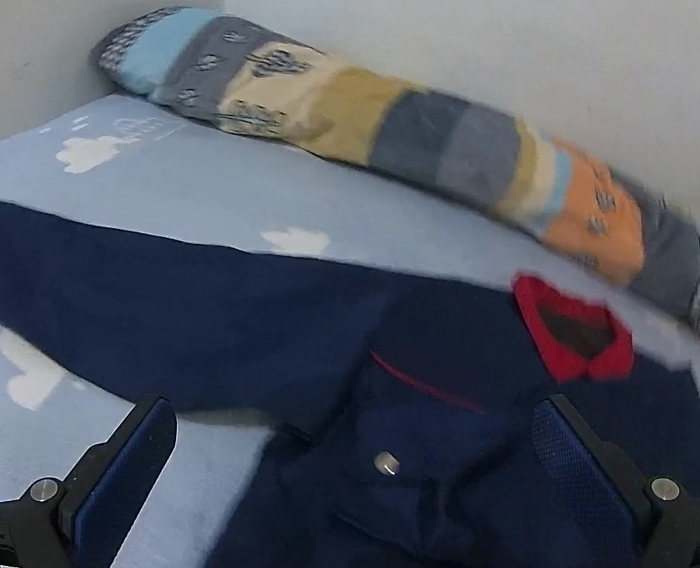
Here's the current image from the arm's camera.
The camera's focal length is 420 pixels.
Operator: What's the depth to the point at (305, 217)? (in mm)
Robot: 541 mm
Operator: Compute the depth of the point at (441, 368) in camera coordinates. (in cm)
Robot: 36.6 cm
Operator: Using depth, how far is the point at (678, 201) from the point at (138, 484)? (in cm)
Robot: 140.0 cm
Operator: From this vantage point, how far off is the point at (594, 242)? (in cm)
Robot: 59.0 cm
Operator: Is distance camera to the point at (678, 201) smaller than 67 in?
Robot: Yep
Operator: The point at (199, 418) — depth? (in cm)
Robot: 28.8 cm
